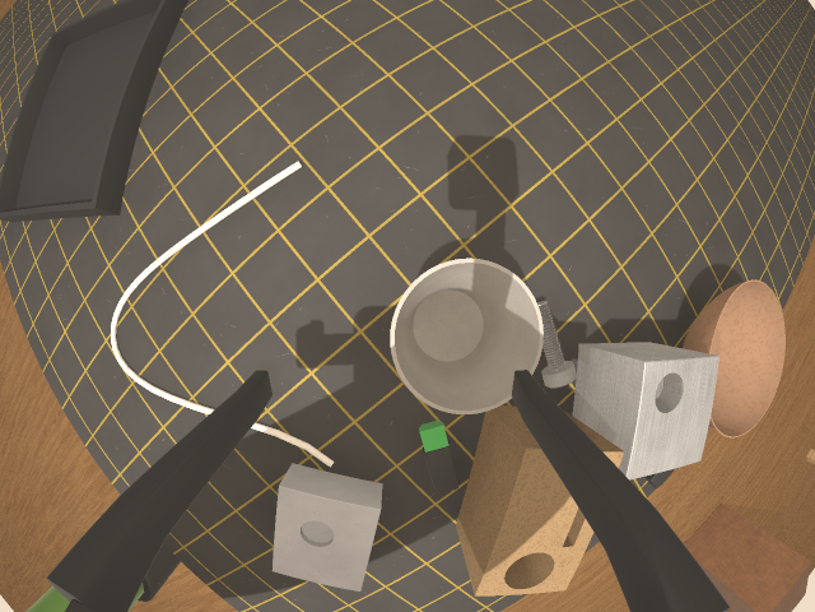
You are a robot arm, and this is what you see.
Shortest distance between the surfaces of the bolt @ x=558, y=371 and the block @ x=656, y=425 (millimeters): 8 millimetres
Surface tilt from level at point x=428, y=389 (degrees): 81 deg
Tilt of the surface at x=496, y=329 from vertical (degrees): 10 deg
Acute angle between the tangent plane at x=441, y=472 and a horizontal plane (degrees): 0 deg
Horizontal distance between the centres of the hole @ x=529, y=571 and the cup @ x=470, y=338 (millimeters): 145 millimetres
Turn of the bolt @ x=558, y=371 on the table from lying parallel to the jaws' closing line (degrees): 71 deg
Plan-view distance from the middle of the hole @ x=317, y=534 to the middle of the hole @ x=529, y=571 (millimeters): 128 millimetres
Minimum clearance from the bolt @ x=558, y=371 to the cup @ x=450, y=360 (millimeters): 30 millimetres
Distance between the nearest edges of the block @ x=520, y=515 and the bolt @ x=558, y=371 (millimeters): 19 millimetres
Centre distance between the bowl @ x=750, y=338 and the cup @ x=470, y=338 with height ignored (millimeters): 230 millimetres
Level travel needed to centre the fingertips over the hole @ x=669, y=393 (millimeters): 155 millimetres
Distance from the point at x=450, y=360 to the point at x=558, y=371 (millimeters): 71 millimetres
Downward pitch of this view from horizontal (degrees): 87 deg
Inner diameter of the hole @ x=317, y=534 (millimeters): 23 millimetres
